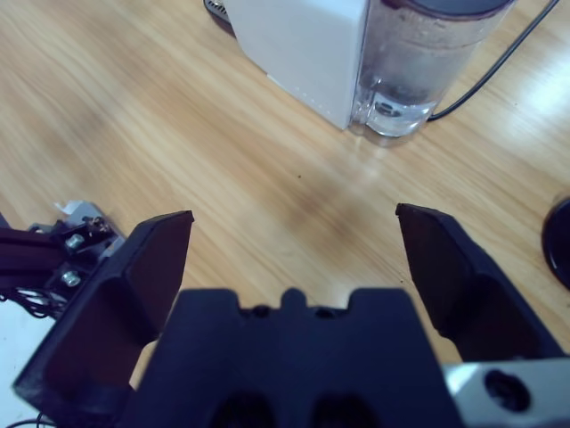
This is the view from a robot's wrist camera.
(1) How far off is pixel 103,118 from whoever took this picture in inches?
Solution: 14.1
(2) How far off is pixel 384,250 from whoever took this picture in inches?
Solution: 11.2
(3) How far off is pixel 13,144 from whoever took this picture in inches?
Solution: 14.6
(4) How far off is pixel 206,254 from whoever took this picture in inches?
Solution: 12.1
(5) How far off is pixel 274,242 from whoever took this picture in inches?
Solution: 11.8
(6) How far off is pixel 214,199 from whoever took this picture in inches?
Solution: 12.5
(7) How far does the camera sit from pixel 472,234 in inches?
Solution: 10.9
